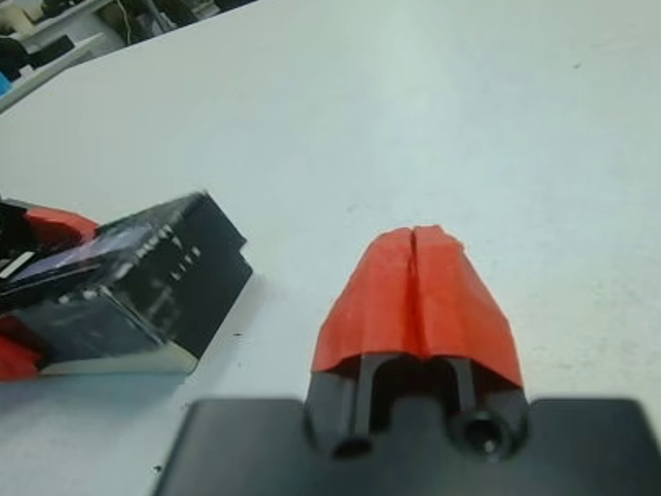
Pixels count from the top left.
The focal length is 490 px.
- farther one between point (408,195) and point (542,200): Point (408,195)
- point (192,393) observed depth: 6.4 inches
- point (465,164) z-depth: 7.7 inches
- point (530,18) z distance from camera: 11.0 inches
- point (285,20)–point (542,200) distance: 17.0 inches
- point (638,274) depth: 4.6 inches
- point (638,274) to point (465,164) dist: 3.6 inches
